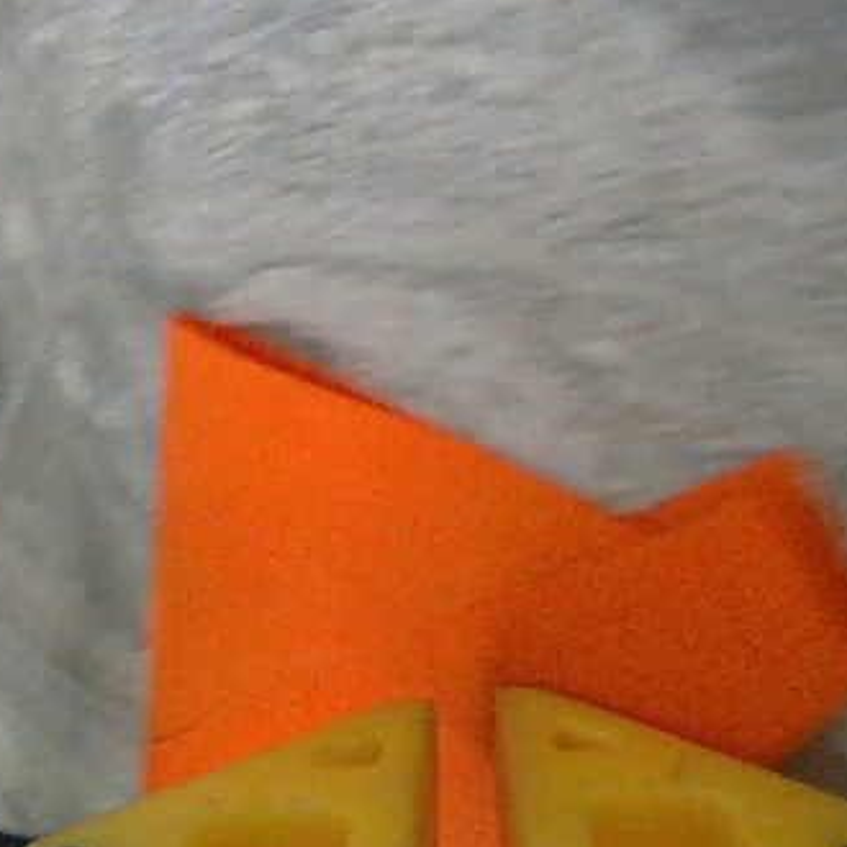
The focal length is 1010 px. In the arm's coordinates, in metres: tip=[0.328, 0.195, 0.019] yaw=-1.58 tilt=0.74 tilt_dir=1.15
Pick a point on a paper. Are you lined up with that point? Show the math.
Paper: at (352, 571)
Going straight down, the gripper lands at: (487, 730)
Error right in the picture ≈ -0.017 m
Error up in the picture ≈ 0.013 m
Picture right, in the arm's axes = (cos(yaw), sin(yaw)) = (cos(-1.58), sin(-1.58)) = (-0.009, -1.000)
Picture up, in the arm's axes = (-sin(yaw), cos(yaw)) = (1.000, -0.009)
Move = error right * picture right + error up * picture up = -0.017 * (-0.009, -1.000) + 0.013 * (1.000, -0.009) = (0.013, 0.017) m
Goal = tip + move = (0.328, 0.195) + (0.013, 0.017) = (0.341, 0.212) m
Length of the move = sqrt(0.013^2 + 0.017^2) = 0.021 m
Lined up (within 0.02 m)? 0.021 >= 0.02, so no
